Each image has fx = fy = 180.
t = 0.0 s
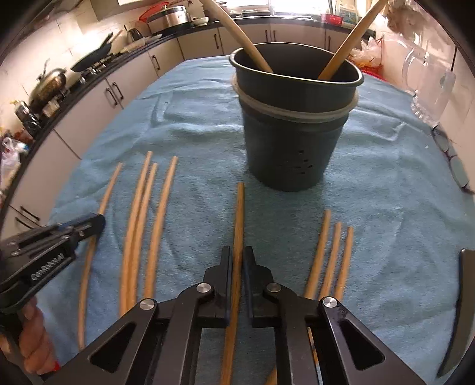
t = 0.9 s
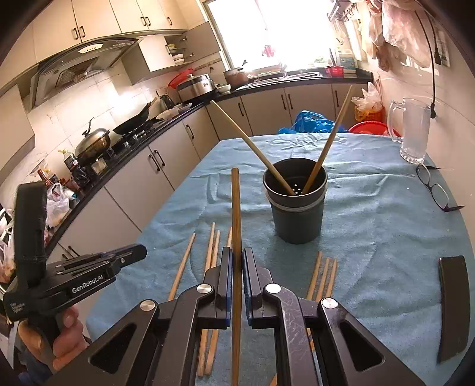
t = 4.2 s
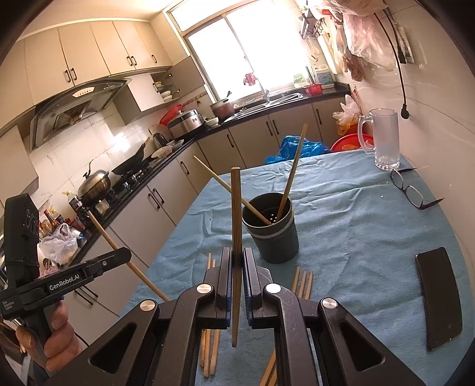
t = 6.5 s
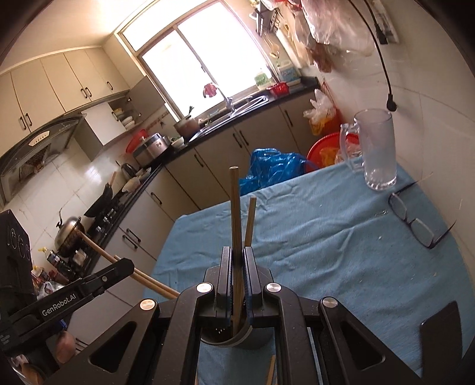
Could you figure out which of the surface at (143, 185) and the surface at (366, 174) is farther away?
surface at (143, 185)
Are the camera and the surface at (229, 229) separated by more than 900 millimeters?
no
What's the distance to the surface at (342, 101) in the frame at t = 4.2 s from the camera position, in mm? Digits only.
1032
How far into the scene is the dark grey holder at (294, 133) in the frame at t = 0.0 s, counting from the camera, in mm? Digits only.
91
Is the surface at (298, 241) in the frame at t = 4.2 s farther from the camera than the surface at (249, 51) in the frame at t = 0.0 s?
yes
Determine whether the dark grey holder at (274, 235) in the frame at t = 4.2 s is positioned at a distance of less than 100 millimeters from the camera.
no
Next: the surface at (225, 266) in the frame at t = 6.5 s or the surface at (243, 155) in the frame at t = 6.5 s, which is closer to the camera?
surface at (225, 266) in the frame at t = 6.5 s
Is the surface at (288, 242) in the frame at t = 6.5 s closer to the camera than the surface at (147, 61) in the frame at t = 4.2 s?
yes
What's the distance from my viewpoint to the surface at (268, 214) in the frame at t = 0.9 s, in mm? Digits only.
317
